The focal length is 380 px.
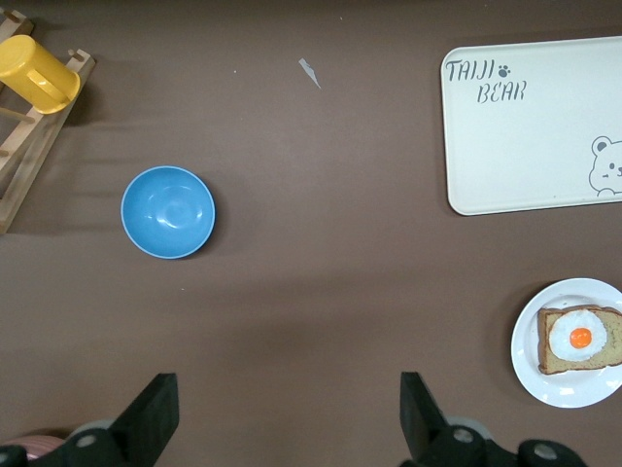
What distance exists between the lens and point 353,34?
1.915 ft

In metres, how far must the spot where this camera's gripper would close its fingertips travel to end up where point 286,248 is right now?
0.445

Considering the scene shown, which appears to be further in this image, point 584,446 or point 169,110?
point 584,446

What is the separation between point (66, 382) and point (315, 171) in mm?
528

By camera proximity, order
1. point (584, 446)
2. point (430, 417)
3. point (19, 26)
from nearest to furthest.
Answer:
point (430, 417)
point (19, 26)
point (584, 446)

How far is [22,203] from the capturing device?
0.578m

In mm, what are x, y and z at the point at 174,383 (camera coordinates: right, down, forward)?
(-57, 59, 152)

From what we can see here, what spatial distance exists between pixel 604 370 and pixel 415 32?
2.108 feet

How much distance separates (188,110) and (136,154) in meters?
0.105

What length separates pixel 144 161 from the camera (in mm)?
583

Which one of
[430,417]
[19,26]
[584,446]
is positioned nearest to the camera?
[430,417]

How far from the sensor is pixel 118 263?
59.4cm

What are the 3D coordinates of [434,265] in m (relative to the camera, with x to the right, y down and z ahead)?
(0.199, 0.045, 0.621)

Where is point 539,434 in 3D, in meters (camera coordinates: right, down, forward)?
(0.396, 0.345, 0.654)

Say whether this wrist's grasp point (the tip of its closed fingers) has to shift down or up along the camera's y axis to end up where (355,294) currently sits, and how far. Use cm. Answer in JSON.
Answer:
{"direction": "down", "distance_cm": 3.0}

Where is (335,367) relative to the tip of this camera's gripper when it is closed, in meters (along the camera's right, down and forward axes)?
(0.046, 0.153, 0.462)

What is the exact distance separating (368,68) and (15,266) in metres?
0.636

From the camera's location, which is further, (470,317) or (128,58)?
(470,317)

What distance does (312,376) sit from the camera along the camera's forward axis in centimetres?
62.5

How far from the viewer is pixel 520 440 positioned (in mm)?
653

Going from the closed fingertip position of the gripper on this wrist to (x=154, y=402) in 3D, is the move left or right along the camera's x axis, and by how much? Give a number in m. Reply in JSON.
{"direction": "left", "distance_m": 0.045}

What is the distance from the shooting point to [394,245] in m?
0.615

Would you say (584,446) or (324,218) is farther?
(584,446)

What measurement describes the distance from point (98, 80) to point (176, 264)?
0.304m

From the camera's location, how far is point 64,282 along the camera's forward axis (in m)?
0.592

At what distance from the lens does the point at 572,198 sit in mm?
621

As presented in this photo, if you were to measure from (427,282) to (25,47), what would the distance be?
2.112ft
